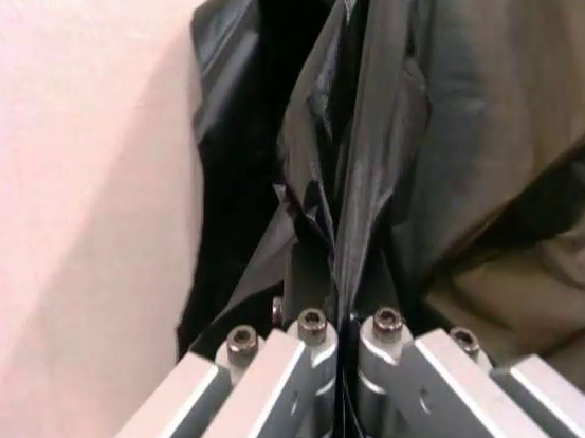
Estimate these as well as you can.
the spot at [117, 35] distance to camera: 20.8 centimetres.
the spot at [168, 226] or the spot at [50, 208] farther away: The spot at [168, 226].
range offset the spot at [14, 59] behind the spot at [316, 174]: 7.4 centimetres.
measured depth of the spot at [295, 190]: 12.7 centimetres.
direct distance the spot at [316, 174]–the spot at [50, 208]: 20.3 centimetres.
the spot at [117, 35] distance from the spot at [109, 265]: 12.6 centimetres.
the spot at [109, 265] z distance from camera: 26.2 centimetres.
